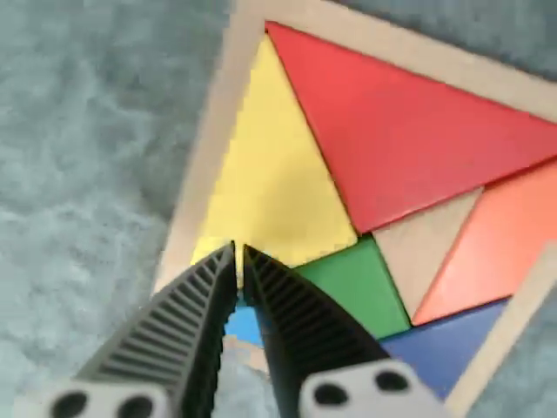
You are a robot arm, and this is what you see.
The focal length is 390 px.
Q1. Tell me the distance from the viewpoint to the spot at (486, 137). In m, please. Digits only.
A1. 0.110

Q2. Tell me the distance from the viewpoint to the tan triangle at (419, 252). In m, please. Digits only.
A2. 0.123

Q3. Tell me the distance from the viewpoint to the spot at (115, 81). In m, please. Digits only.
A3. 0.121

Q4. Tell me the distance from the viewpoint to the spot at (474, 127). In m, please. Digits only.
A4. 0.110

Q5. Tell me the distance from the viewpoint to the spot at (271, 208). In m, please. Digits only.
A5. 0.123

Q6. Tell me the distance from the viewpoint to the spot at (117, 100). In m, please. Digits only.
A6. 0.123

